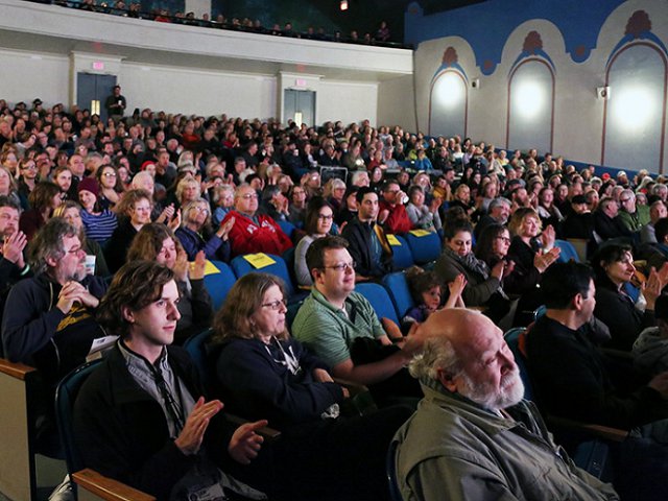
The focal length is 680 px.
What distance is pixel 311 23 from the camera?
1852cm

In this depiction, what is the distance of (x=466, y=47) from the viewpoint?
654 inches

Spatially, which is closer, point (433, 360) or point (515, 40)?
point (433, 360)

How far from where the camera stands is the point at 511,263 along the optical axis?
4508 mm

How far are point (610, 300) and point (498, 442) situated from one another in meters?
2.18

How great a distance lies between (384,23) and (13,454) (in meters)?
17.3

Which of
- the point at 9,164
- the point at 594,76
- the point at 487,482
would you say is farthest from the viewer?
the point at 594,76

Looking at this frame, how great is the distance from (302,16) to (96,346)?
1718cm

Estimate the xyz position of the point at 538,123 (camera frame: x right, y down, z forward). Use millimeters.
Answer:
(4494, -2793, 15078)

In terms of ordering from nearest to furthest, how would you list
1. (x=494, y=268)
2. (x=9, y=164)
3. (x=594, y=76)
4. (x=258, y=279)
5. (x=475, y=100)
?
(x=258, y=279), (x=494, y=268), (x=9, y=164), (x=594, y=76), (x=475, y=100)

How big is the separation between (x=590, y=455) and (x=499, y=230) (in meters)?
2.35

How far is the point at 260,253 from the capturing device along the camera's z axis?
4.36m

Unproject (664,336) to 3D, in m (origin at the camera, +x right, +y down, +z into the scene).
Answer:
(1.32, 0.34, 2.73)

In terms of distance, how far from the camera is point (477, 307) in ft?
13.1

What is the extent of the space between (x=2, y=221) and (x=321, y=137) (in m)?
10.2

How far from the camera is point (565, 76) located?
570 inches

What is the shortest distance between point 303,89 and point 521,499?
653 inches

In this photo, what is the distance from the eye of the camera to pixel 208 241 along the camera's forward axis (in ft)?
14.7

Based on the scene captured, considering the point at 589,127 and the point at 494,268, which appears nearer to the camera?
the point at 494,268

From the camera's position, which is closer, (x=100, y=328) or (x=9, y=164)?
(x=100, y=328)

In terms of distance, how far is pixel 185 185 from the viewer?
16.4ft

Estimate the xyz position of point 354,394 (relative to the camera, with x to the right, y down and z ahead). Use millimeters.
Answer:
(72, 507, 2418)

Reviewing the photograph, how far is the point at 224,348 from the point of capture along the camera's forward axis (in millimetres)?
2180
